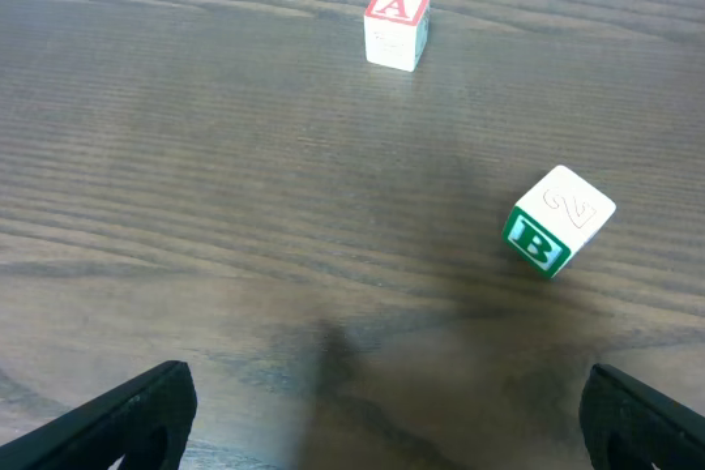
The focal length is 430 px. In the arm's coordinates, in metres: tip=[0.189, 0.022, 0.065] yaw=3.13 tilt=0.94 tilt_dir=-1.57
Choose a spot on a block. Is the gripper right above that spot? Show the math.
Block: at (565, 209)
Where the gripper would land: (383, 417)
Error right in the image: about 0.073 m
Error up in the image: about 0.077 m
Image right, in the arm's axes = (cos(yaw), sin(yaw)) = (cos(3.13), sin(3.13)) = (-1.000, 0.012)
Image up, in the arm's axes = (-sin(yaw), cos(yaw)) = (-0.012, -1.000)
Move = error right * image right + error up * image up = 0.073 * (-1.000, 0.012) + 0.077 * (-0.012, -1.000) = (-0.074, -0.076) m
Target = tip + move = (0.189, 0.022) + (-0.074, -0.076) = (0.115, -0.054) m
Length of the move = sqrt((-0.074)^2 + (-0.076)^2) = 0.106 m
Lined up (within 0.02 m)? 0.106 >= 0.02, so no
